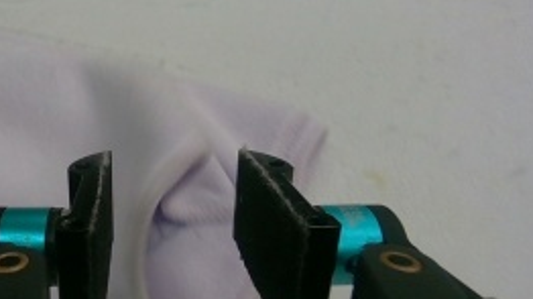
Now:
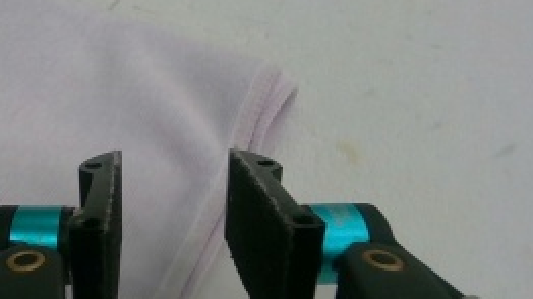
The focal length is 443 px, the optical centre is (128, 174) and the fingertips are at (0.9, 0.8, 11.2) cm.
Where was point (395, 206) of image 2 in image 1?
[420, 222]
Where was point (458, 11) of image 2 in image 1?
[465, 55]
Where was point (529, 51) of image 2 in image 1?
out of view
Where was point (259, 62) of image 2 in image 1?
[290, 106]
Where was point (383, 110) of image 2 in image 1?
[404, 142]
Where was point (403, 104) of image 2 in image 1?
[422, 136]
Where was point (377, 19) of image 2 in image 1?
[392, 66]
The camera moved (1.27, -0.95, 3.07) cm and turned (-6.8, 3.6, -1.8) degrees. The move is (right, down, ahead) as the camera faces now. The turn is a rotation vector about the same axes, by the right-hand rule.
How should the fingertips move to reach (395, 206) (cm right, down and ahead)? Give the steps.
In image 1: (420, 222)
Lens distortion: small
Corrected for the turn = (420, 222) rotated by (6.8, -3.6, 1.8) degrees = (379, 177)
Shift in y = 177 - 206 = -29 px
Pixels from centre = 177 - 174 = 3 px
Depth = (focal length * move down - pixels from centre * move ahead) / shift = (443 * (-0.95) - 3 * 3.07) / (-29) = (-420.85 - 9.21) / (-29) = -430.06 / (-29) = 14.8 cm
Right of the camera = (x - centre x) * depth / focal length = (395 - 128) * 14.8 / 443 = 8.9 cm
Down from the camera = (y - centre y) * depth / focal length = (206 - 174) * 14.8 / 443 = 1.1 cm
From the fingertips = (right, down, depth) - fingertips = (8.9, 1.1, 14.8) - (0.9, 0.8, 11.2) = (8.0, 0.3, 3.6) cm
Between the fingers? no
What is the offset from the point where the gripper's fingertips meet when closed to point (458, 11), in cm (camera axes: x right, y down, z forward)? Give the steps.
In image 1: (465, 55)
Lens distortion: small
Corrected for the turn = (465, 55) rotated by (6.8, -3.6, 1.8) degrees = (439, 14)
Shift in x = 439 - 458 = -19 px
Pixels from centre = 439 - 128 = 311 px
Depth = (focal length * move right - pixels from centre * move ahead) / shift = (443 * 1.27 - 311 * 3.07) / (-19) = (562.61 - 954.77) / (-19) = -392.16 / (-19) = 20.6 cm
Right of the camera ~ 15.5 cm
Down from the camera ~ -7.7 cm
From the fingertips = (right, down, depth) - fingertips = (15.5, -7.7, 20.6) - (0.9, 0.8, 11.2) = (14.6, -8.5, 9.4) cm
Between the fingers? no
